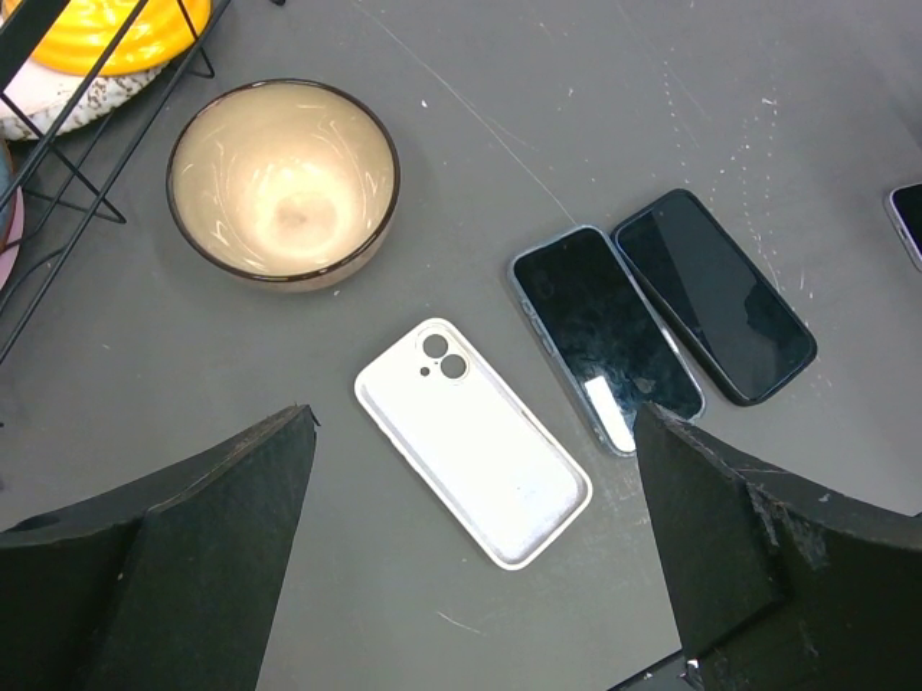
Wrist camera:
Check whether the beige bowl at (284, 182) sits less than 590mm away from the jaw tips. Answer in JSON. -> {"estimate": true}
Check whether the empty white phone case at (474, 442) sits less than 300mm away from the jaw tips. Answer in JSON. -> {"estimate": true}
